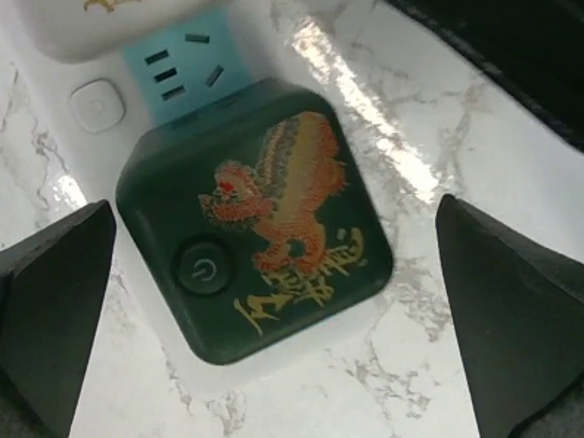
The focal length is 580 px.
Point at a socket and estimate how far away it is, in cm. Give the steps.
Location: (188, 67)
Endpoints: (138, 88), (235, 44)
Span in the image = √((235 - 138)² + (88 - 44)²) = 107 px
True span ≈ 3.4 cm
Distance = focal length × true span / span in the image = 580 × 3.4 / 107 = 18.4 cm
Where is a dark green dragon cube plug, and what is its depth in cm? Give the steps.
Location: (247, 207)
Endpoints: (149, 267), (356, 168)
Span in the image = √((356 - 149)² + (267 - 168)²) = 229 px
True span ≈ 5.5 cm
Distance = focal length × true span / span in the image = 580 × 5.5 / 229 = 13.9 cm
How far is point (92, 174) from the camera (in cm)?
21.9
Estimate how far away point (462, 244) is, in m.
0.13
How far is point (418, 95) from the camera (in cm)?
22.9
